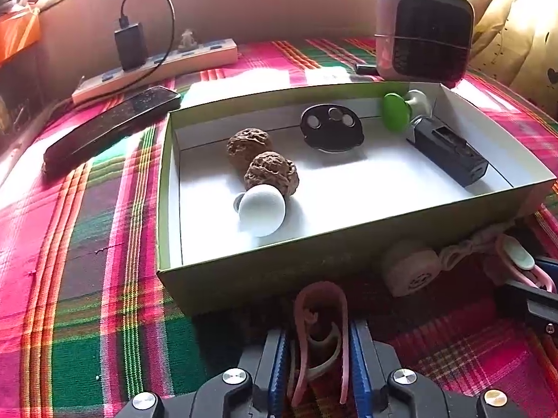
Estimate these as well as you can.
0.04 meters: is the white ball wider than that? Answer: no
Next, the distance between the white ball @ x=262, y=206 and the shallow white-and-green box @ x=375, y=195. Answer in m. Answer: 0.07
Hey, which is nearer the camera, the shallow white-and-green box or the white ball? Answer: white ball
